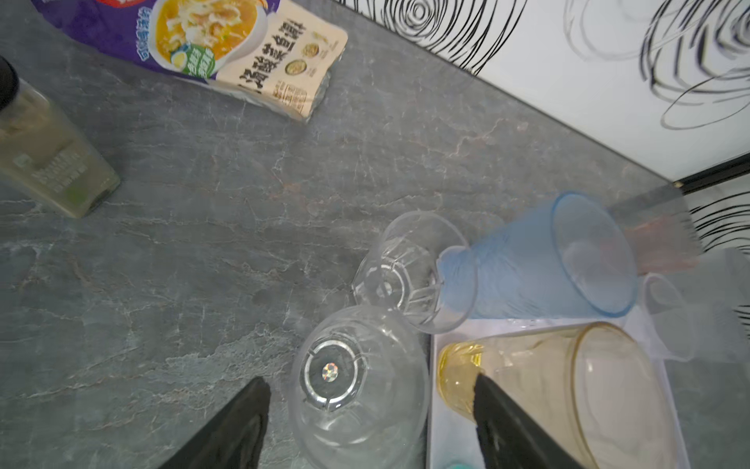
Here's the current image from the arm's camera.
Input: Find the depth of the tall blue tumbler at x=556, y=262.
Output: roughly 6.3in
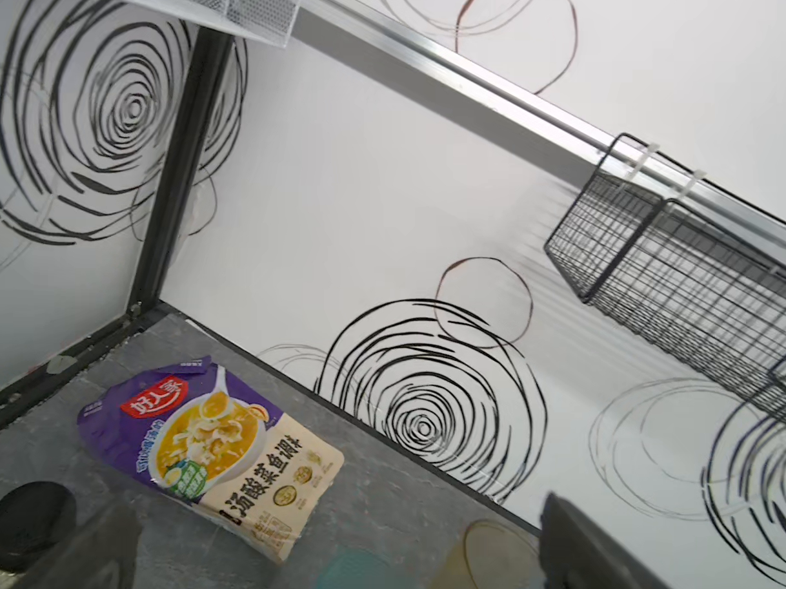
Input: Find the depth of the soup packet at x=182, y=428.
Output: roughly 17.1in
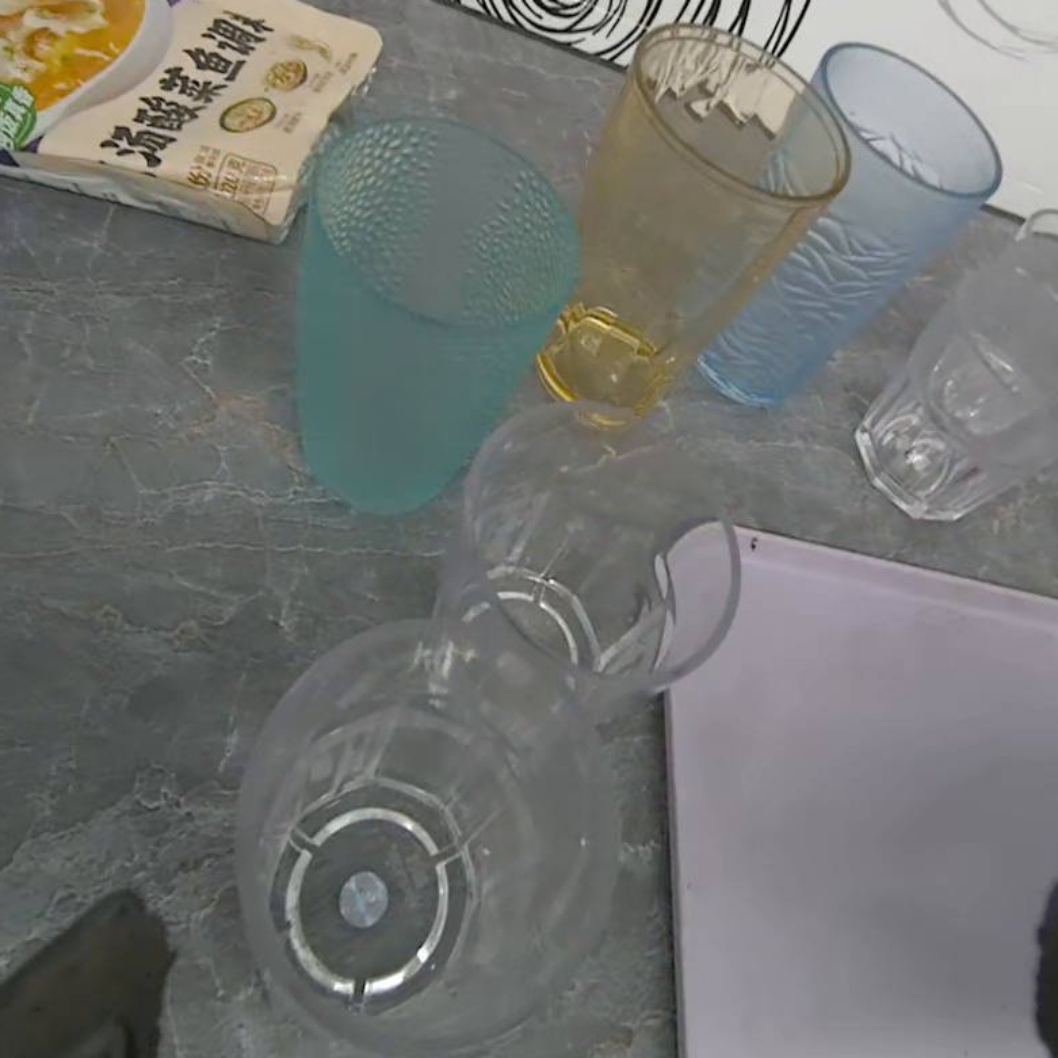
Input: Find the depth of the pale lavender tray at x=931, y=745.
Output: roughly 14.4in
